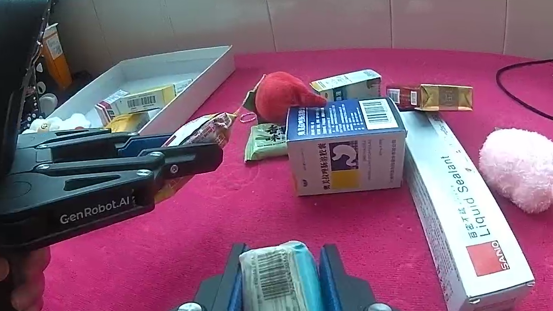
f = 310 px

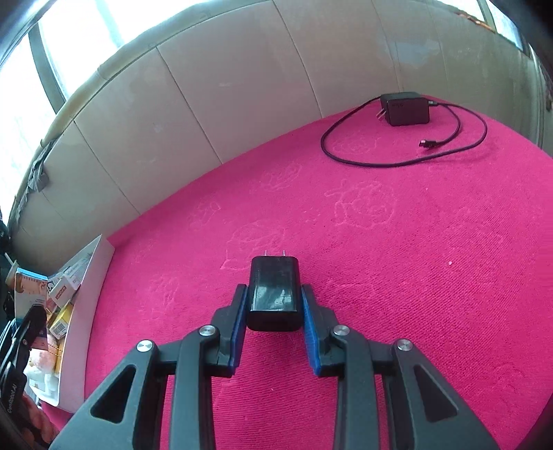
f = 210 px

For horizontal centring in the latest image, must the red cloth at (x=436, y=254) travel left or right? left
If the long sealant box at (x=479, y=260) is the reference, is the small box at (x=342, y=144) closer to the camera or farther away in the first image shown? farther
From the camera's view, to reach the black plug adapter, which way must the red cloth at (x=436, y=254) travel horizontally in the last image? left
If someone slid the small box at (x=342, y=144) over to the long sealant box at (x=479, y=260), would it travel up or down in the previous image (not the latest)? down
